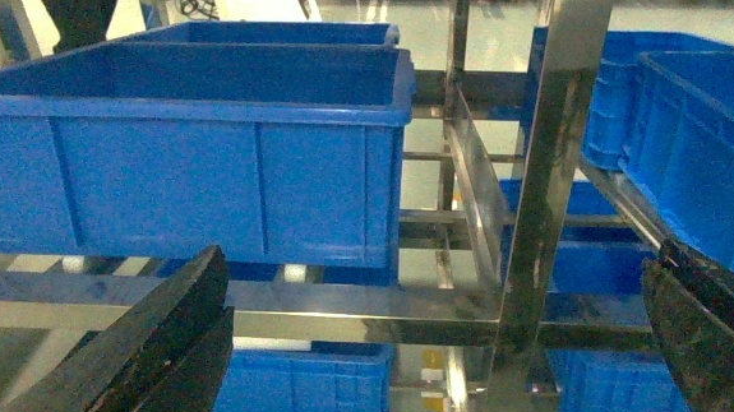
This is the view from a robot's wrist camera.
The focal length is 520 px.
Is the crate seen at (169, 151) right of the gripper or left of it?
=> left
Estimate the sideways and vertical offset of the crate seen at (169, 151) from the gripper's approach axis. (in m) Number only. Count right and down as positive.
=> [-0.218, 0.185]
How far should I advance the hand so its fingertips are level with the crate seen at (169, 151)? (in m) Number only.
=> 0.329
